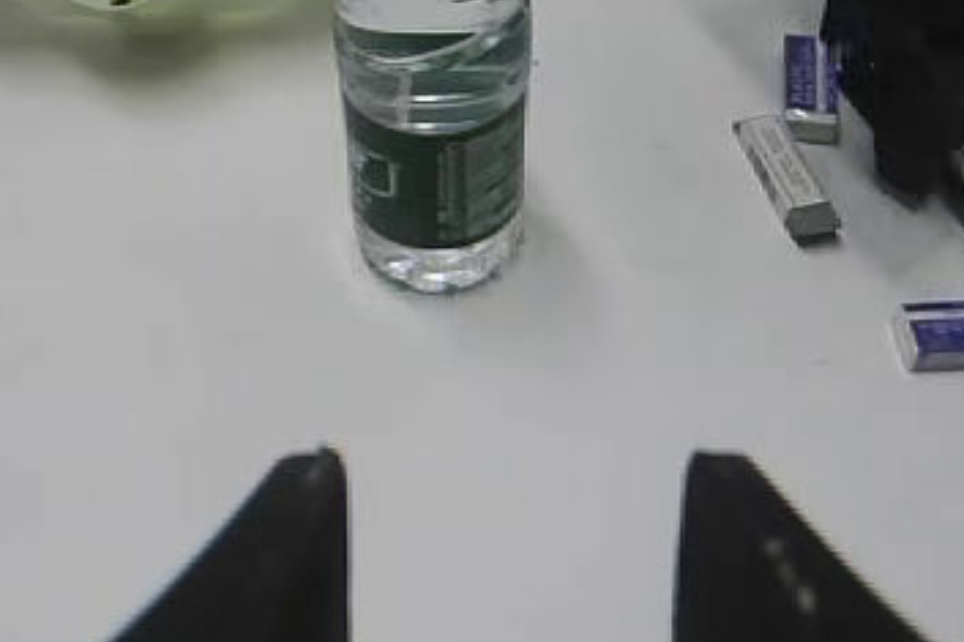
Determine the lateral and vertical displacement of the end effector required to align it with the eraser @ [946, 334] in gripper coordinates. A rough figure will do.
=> It's 14 cm to the right and 13 cm down in the gripper's frame.
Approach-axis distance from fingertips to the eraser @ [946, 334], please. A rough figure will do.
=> Around 29 cm forward.
